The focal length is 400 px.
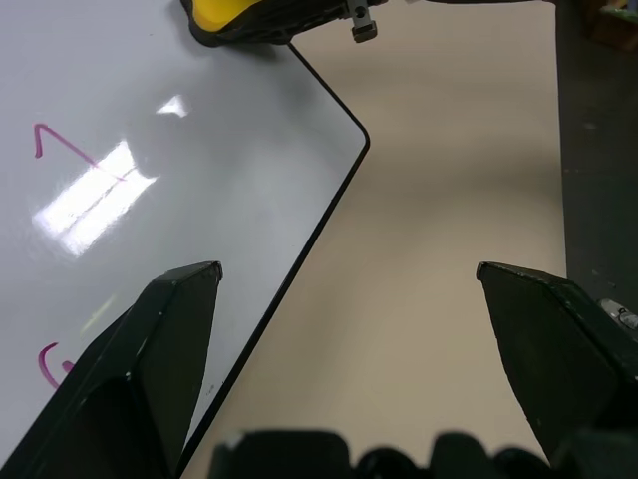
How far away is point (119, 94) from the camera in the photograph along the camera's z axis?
18.5cm

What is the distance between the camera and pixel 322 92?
27.9cm

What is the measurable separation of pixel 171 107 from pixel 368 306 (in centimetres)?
15.6

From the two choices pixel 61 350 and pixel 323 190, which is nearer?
pixel 61 350

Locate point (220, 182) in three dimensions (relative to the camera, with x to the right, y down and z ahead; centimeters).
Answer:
(-5.2, -3.1, 20.7)

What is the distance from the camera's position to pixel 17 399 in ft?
0.436

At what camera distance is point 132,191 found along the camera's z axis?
177 millimetres

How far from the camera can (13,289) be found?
14.0cm

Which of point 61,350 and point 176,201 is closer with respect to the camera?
point 61,350

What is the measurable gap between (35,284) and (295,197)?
138mm

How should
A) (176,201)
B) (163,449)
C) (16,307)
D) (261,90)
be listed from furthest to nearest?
(261,90) > (176,201) > (16,307) > (163,449)

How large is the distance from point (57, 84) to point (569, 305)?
8.02 inches

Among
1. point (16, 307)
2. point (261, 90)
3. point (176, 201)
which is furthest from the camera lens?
point (261, 90)

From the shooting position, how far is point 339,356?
21.7 cm

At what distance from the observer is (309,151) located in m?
0.256

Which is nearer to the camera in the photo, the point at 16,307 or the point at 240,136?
the point at 16,307

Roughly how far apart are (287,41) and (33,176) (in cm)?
15.8

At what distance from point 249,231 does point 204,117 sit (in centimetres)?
6.7

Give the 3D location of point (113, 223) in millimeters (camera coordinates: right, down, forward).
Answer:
(-88, -8, 168)

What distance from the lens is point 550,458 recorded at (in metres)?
0.073

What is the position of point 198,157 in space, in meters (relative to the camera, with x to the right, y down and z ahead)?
(-0.062, -0.043, 0.203)

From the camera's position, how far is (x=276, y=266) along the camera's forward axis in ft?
0.710

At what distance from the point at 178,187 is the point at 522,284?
159 millimetres
